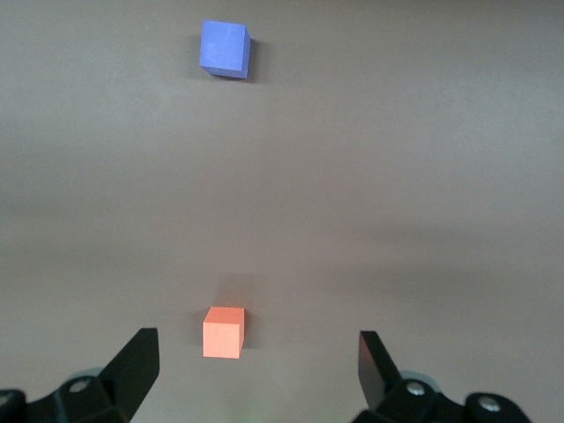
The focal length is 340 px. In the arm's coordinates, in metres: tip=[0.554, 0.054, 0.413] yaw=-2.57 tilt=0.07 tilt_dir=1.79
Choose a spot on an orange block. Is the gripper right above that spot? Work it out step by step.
Orange block: at (224, 322)
Going straight down, the gripper lands at: (280, 204)
Offset right in the picture ≈ -0.097 m
Offset up in the picture ≈ -0.192 m
Picture right, in the arm's axes = (cos(yaw), sin(yaw)) = (cos(-2.57), sin(-2.57)) = (-0.841, -0.541)
Picture up, in the arm's axes = (-sin(yaw), cos(yaw)) = (0.541, -0.841)
Move = offset right × picture right + offset up × picture up = -0.097 × (-0.841, -0.541) + (-0.192) × (0.541, -0.841) = (-0.022, 0.214) m
Target = tip + move = (0.554, 0.054) + (-0.022, 0.214) = (0.532, 0.268) m
Length of the move = √((-0.022)² + 0.214²) = 0.215 m
Lined up (within 0.02 m)? 0.215 ≥ 0.02, so no
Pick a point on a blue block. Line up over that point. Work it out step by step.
Blue block: at (226, 41)
Going straight down, the gripper lands at: (280, 204)
Offset right in the picture ≈ -0.070 m
Offset up in the picture ≈ 0.239 m
Picture right, in the arm's axes = (cos(yaw), sin(yaw)) = (cos(-2.57), sin(-2.57)) = (-0.841, -0.541)
Picture up, in the arm's axes = (-sin(yaw), cos(yaw)) = (0.541, -0.841)
Move = offset right × picture right + offset up × picture up = -0.070 × (-0.841, -0.541) + 0.239 × (0.541, -0.841) = (0.188, -0.163) m
Target = tip + move = (0.554, 0.054) + (0.188, -0.163) = (0.742, -0.109) m
Length of the move = √(0.188² + (-0.163)²) = 0.249 m
Already lined up (within 0.02 m)? 0.249 ≥ 0.02, so no
